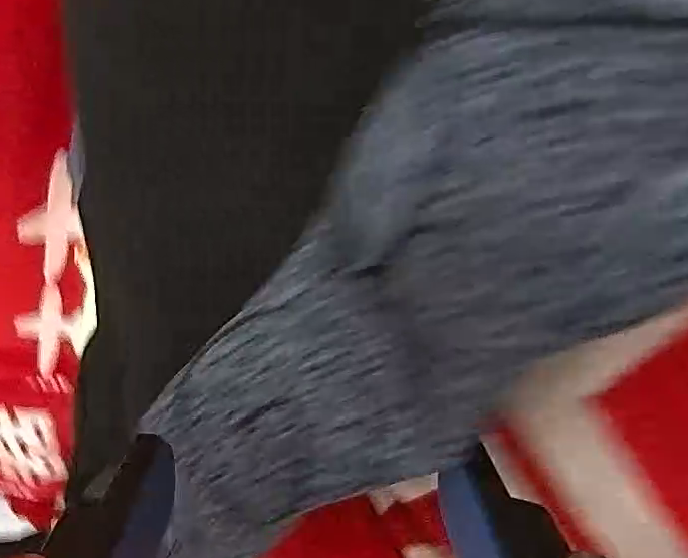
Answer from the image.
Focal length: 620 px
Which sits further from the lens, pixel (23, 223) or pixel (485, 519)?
Pixel (23, 223)

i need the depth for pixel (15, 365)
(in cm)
~79.8 centimetres

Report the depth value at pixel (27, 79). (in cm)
~43.6 centimetres

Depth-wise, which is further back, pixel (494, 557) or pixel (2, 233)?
Pixel (2, 233)

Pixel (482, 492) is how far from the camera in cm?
~9.9 centimetres

